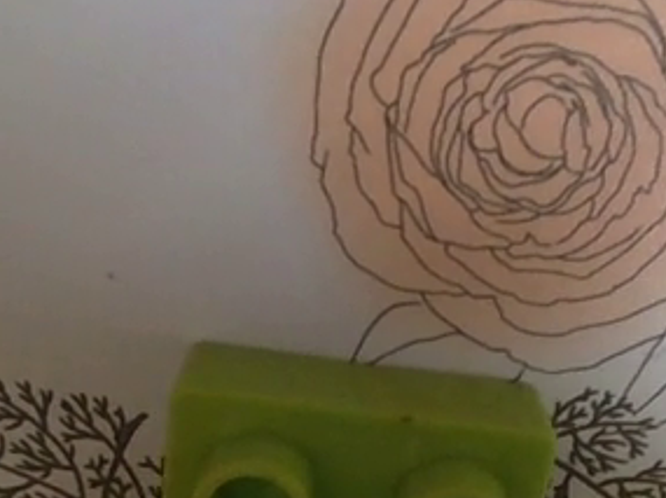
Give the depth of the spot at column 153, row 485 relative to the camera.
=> 85 mm.
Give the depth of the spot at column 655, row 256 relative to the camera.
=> 77 mm.
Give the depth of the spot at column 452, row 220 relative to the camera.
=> 77 mm.
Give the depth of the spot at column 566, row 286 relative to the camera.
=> 78 mm.
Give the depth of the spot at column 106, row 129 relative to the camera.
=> 75 mm.
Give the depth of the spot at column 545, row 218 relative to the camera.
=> 76 mm.
